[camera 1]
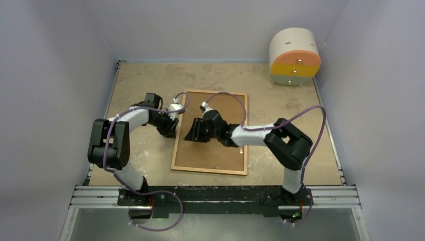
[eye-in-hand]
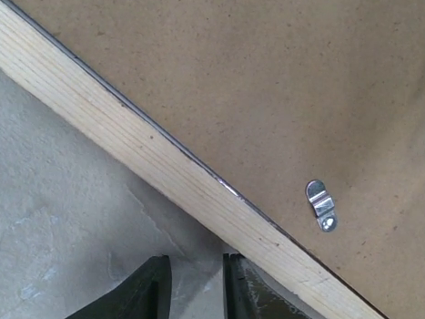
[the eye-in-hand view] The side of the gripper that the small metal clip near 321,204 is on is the right.
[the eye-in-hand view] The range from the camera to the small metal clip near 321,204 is 0.155 m.
